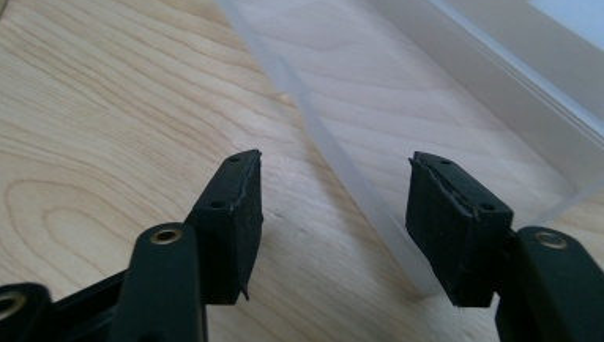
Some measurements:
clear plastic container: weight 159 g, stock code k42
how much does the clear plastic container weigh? 159 g
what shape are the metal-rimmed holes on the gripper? they're round, like little rings.
Let me know the depth of the spot at pixel (413, 96). (Unit: cm) Leave out the unit. 14.0
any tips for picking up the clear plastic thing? grip its edge gently
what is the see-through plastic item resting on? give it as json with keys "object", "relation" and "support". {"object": "see-through plastic item", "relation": "on", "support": "wooden surface"}
